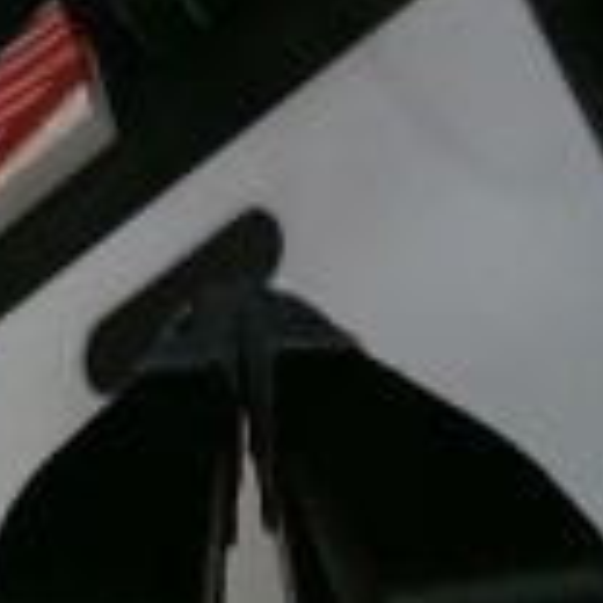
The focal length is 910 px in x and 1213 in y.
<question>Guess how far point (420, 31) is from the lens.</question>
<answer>approximately 31 cm</answer>
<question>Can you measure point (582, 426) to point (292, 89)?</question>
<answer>approximately 13 cm</answer>
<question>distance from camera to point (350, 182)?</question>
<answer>approximately 31 cm</answer>
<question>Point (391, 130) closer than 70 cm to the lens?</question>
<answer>yes</answer>
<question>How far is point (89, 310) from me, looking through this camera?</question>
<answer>approximately 34 cm</answer>
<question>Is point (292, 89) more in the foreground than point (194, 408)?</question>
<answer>no</answer>
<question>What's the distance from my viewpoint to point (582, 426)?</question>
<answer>approximately 27 cm</answer>
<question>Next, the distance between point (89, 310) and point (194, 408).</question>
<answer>approximately 24 cm</answer>
